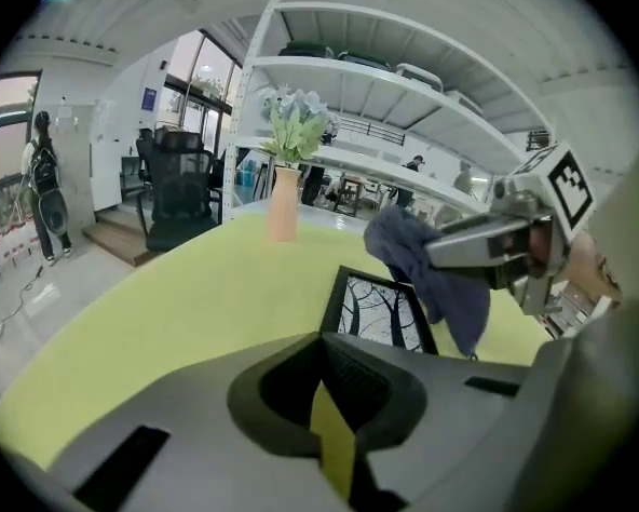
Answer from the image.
Input: how far away is pixel (209, 137) from pixel (199, 162)
Options: 977 centimetres | 103 centimetres | 461 centimetres | 218 centimetres
Output: 461 centimetres
Input: how far away is pixel (216, 152) from pixel (211, 123)
Options: 164 centimetres | 98 centimetres
Output: 98 centimetres
Input: how far away is pixel (201, 196) from pixel (365, 311)
Options: 154 centimetres | 75 centimetres | 107 centimetres
Output: 154 centimetres
Input: Tell me how far into the scene pixel (209, 137) sits, measured from the camera.
Options: 140 centimetres | 230 centimetres | 378 centimetres
Output: 378 centimetres
Input: Estimate depth: pixel (211, 123).
Options: 358 centimetres | 759 centimetres | 1609 centimetres
Output: 358 centimetres
Input: Guess how far pixel (365, 311) is from the lens.
Options: 10 centimetres | 30 centimetres | 17 centimetres
Output: 17 centimetres
Input: Pixel (348, 131) or pixel (201, 196), farther from camera?
Options: pixel (201, 196) | pixel (348, 131)
Output: pixel (348, 131)
